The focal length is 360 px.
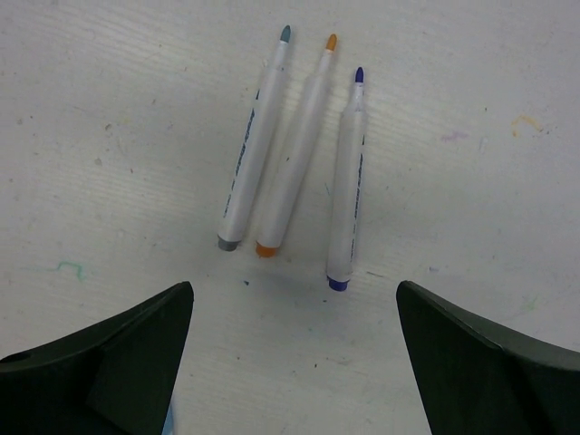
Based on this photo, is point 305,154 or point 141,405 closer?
point 141,405

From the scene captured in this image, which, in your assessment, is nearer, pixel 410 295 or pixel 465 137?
pixel 410 295

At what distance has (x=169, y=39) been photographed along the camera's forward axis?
0.552 ft

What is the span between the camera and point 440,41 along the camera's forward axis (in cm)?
16.9

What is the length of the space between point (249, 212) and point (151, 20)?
0.102 m

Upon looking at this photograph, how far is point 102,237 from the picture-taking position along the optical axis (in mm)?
192

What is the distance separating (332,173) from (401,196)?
3.9 cm

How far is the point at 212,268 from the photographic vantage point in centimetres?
19.6

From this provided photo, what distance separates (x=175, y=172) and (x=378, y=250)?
0.115 m

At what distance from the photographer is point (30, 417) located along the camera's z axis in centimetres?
6.1

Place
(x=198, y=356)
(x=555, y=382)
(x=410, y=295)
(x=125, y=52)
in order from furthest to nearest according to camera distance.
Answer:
(x=198, y=356), (x=125, y=52), (x=410, y=295), (x=555, y=382)

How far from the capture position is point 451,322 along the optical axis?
100 millimetres

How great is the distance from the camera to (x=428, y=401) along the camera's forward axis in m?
0.113

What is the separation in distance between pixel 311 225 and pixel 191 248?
0.217ft

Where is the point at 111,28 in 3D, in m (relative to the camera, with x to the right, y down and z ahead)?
(-0.088, -0.092, 0.167)

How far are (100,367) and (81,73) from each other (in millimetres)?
152

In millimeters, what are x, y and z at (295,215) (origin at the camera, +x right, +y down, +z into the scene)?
(-1, -4, 189)

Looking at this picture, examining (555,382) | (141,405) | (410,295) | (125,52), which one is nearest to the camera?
(555,382)

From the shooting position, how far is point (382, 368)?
212mm

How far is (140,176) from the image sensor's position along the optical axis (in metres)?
0.184

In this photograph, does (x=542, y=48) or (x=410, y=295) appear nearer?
(x=410, y=295)

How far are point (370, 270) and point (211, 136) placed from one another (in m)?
0.110

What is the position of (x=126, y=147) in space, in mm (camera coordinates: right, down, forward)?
(-87, -39, 180)
